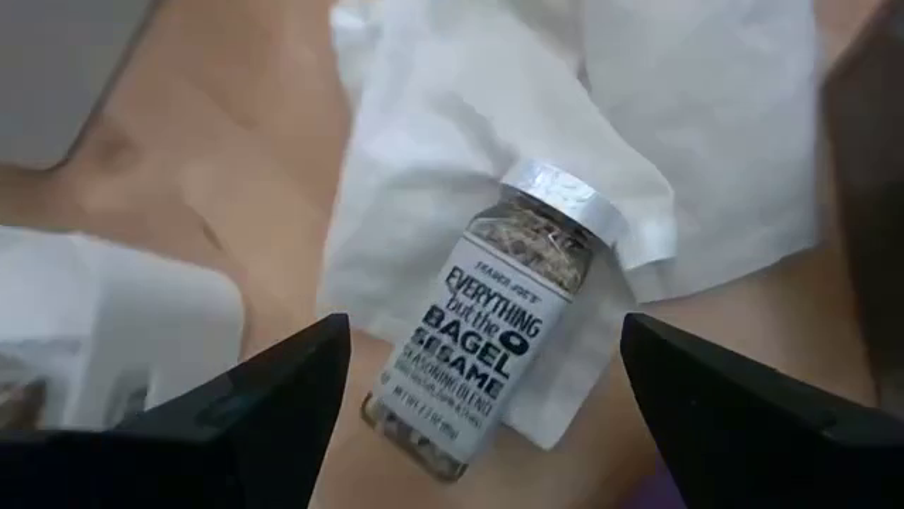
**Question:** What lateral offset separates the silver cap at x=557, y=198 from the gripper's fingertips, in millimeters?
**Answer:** 23 millimeters right

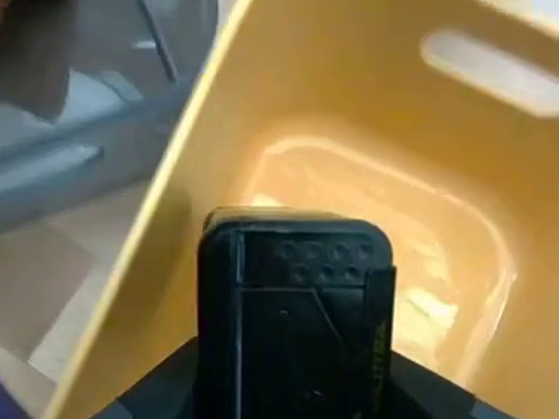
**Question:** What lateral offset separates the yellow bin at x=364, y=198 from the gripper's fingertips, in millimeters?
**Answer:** 39 millimeters right

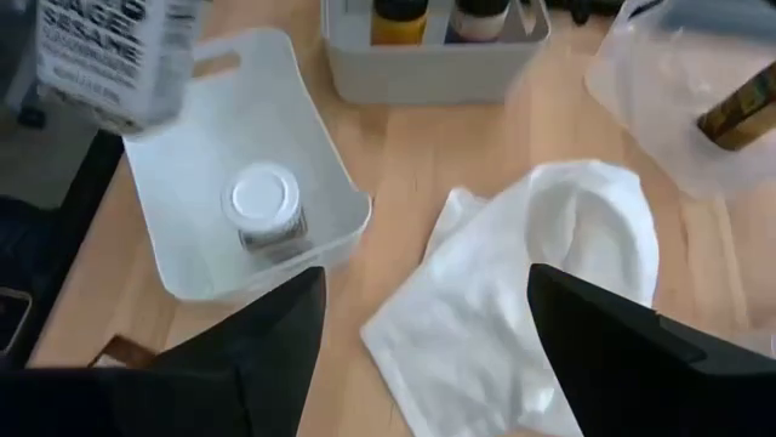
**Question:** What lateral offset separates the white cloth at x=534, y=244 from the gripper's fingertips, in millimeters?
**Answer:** 109 millimeters right

